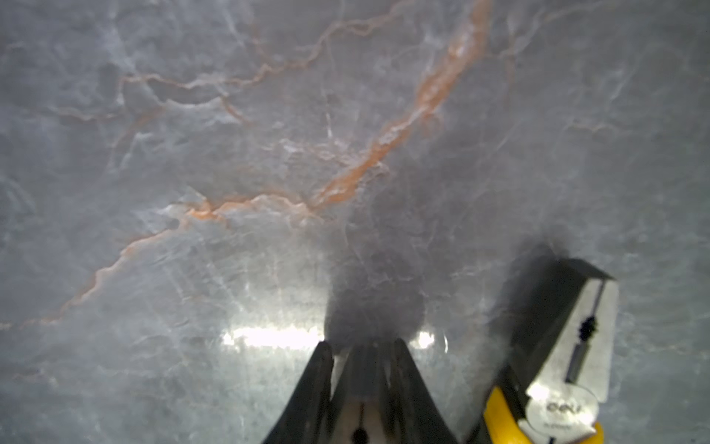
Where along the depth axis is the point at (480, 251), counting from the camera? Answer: 3.3 inches
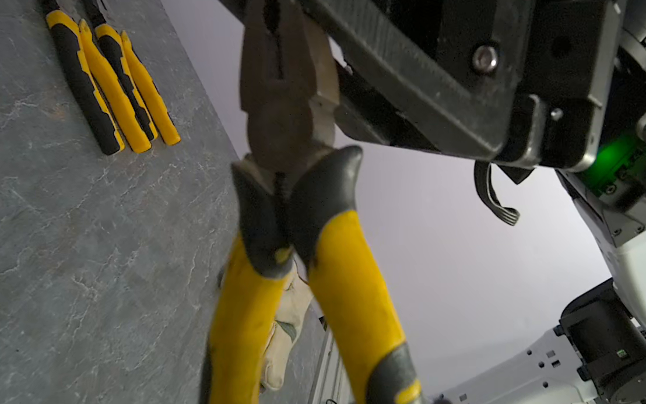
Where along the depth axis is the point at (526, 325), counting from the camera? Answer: 28.1 inches
